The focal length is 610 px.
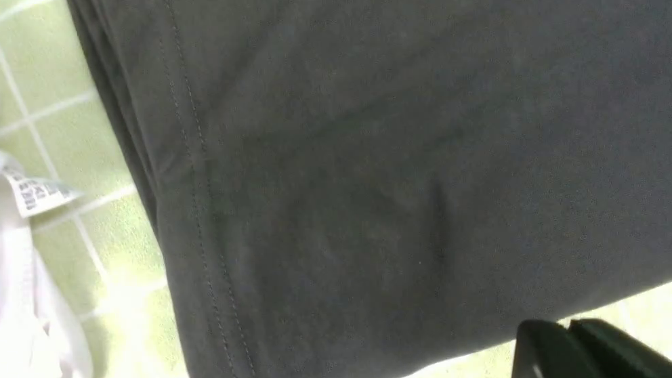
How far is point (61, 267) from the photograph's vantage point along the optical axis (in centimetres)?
24.3

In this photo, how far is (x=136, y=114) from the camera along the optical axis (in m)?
0.242

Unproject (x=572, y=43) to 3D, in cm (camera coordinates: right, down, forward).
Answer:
(9.5, -5.9, 25.1)

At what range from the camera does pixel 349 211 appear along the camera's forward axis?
24.8 centimetres

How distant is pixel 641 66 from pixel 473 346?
13.4 cm

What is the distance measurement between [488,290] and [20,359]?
0.183 meters

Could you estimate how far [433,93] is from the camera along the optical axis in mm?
247

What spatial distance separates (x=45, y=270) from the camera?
0.774ft

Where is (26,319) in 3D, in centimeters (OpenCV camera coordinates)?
(-11.6, 4.9, 22.7)

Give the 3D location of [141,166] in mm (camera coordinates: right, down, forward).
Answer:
(-77, -9, 243)

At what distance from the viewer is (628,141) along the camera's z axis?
0.838ft

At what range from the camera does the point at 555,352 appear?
0.333 feet

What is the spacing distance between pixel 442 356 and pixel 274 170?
10.4cm

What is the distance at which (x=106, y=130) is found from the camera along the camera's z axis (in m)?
0.242

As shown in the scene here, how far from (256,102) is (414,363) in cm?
12.5

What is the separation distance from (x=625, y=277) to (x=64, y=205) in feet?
0.756

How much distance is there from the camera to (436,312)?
252 millimetres

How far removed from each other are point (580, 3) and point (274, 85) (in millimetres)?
127
